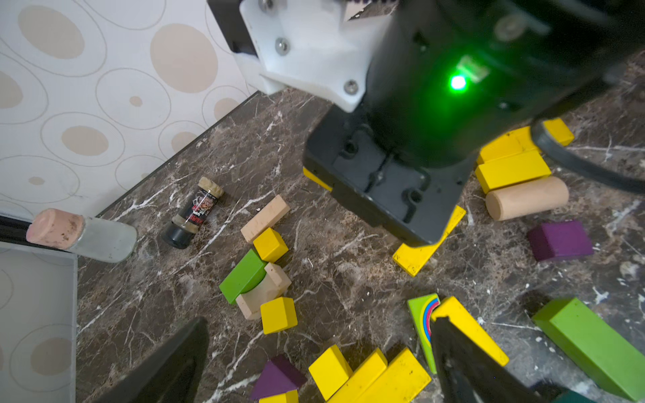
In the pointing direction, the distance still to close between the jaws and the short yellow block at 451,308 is 3.3in.
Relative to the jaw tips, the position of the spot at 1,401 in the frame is lower.
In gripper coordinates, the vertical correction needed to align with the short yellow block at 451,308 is 3.6in down.
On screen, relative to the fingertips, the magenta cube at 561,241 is higher.
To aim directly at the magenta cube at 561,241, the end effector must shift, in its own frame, down.
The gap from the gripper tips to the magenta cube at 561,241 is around 9.6in.
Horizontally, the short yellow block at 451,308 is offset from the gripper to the right.
